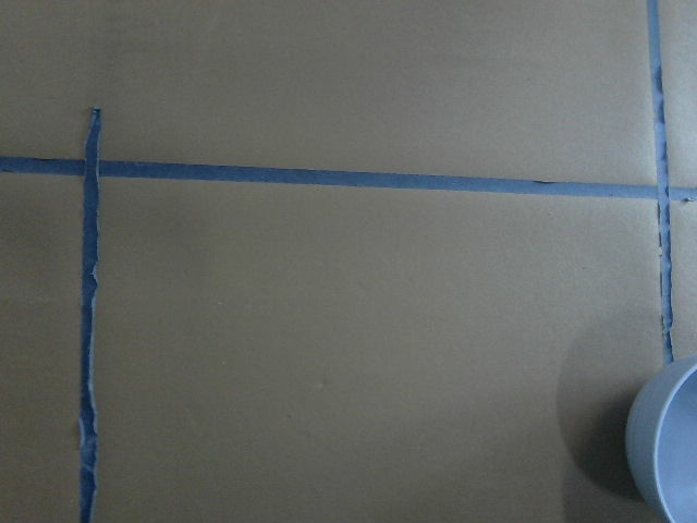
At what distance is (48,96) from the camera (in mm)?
306

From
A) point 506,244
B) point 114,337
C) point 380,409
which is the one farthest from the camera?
point 506,244

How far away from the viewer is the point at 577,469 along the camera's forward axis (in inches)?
14.11

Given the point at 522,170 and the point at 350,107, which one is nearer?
the point at 350,107

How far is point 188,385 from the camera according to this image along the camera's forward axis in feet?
1.025

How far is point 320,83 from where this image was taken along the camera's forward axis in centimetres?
33.8

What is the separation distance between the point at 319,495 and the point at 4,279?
232 millimetres

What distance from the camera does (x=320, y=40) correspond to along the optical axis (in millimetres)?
339

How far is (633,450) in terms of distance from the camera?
33.4cm

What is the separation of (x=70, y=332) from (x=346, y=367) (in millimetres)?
169

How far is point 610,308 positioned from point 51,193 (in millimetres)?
383

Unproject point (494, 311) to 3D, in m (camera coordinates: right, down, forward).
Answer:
(0.102, 0.032, 0.353)

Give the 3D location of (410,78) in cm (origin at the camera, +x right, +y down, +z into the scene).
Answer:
(4.2, -12.8, 35.0)

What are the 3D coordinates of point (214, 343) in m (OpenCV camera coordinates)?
(-0.084, 0.050, 0.317)

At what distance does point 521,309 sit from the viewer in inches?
14.06

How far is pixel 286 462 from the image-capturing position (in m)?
0.321

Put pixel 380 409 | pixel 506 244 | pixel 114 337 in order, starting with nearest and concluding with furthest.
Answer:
pixel 114 337
pixel 380 409
pixel 506 244

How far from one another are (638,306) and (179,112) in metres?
0.351

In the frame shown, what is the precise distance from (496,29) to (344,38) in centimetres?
11.2

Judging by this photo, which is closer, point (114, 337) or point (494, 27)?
point (114, 337)

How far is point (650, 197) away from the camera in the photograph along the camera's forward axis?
0.382 metres

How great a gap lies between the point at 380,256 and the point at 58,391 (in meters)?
0.213

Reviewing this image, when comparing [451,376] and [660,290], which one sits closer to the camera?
[451,376]
